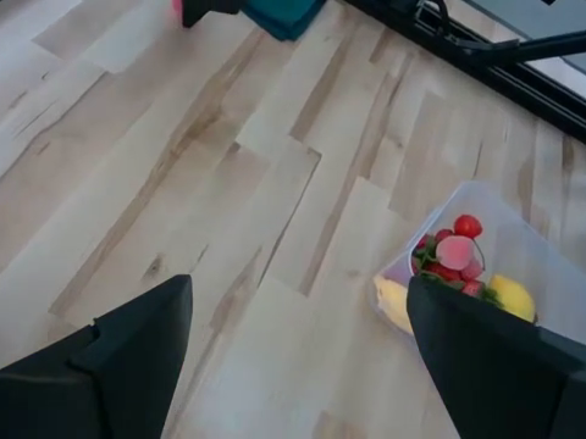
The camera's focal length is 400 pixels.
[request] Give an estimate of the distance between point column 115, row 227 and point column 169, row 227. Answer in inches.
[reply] around 1.7 inches
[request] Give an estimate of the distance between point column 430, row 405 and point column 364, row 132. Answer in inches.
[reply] around 11.5 inches
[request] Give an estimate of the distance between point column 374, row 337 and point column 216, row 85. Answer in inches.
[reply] around 11.9 inches
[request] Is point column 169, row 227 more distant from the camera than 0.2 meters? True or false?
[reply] true
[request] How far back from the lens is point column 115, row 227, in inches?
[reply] around 12.5 inches
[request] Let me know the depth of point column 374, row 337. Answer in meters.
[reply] around 0.359 meters
